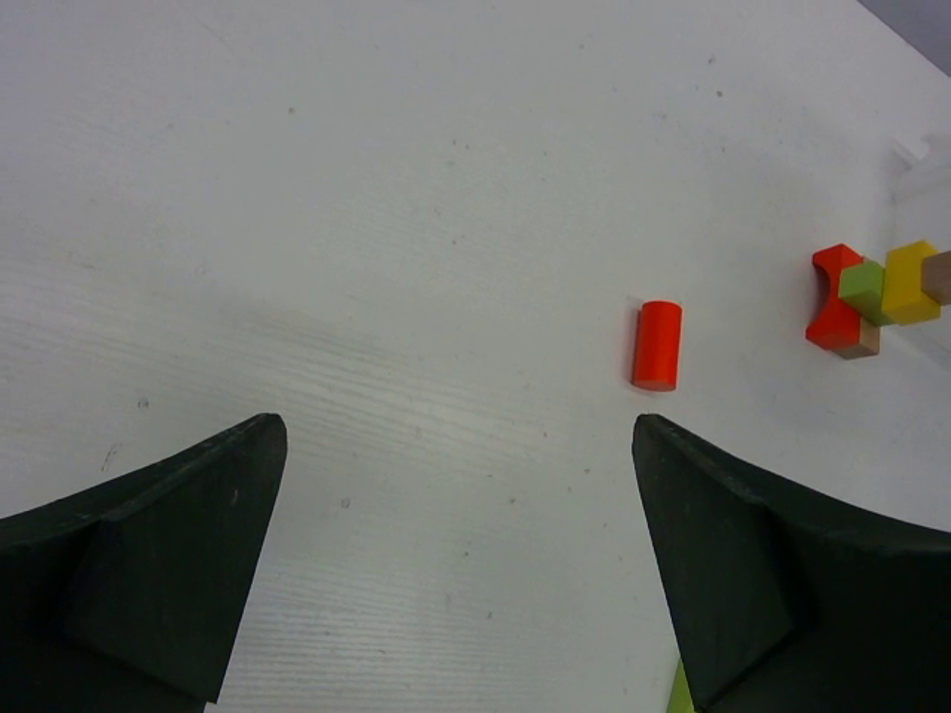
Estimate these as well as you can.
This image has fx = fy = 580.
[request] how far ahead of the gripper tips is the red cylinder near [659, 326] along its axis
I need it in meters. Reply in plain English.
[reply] The forward distance from the fingertips along the gripper's axis to the red cylinder near [659, 326] is 0.161 meters.
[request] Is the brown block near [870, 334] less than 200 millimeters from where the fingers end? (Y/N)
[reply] N
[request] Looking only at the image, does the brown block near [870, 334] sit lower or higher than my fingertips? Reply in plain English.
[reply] The brown block near [870, 334] is higher in the image.
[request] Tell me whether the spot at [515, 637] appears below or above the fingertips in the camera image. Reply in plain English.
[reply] In the camera image, the spot at [515, 637] is below the fingertips.
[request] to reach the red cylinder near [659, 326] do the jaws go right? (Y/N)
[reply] Y
